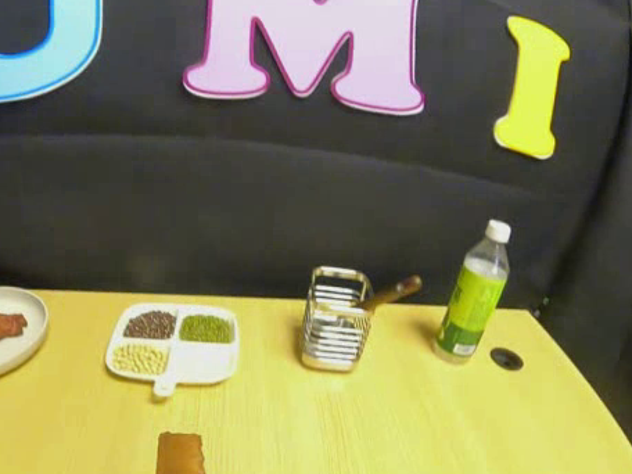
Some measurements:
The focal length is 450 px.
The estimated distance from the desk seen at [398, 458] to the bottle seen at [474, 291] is 9.7in.
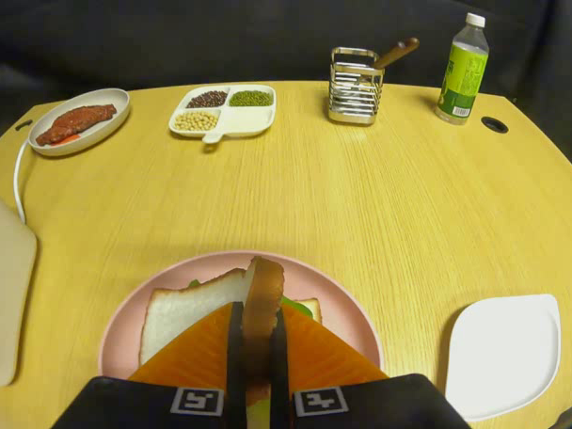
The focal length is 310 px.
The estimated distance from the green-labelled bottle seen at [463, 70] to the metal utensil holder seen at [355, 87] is 7.0in.
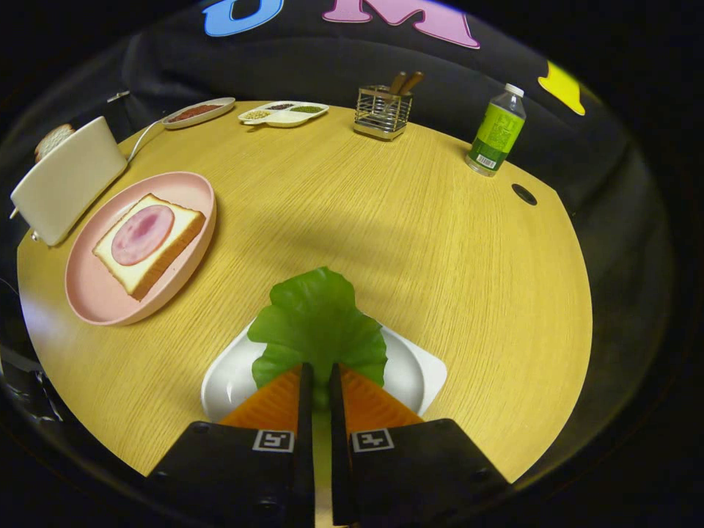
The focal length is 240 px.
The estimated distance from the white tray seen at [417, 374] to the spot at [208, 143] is 19.2in.
